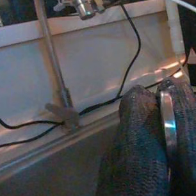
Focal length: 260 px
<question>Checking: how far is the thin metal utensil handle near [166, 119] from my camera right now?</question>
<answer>3 inches</answer>
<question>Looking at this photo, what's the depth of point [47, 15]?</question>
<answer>22 inches</answer>
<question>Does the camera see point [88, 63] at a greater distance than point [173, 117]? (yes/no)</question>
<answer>Yes</answer>
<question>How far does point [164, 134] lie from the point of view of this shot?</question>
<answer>3 inches</answer>
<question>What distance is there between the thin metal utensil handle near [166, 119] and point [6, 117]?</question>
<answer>20 inches</answer>
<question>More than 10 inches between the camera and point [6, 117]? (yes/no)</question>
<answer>Yes</answer>
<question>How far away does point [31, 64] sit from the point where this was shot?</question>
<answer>22 inches</answer>
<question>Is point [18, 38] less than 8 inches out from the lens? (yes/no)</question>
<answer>No</answer>
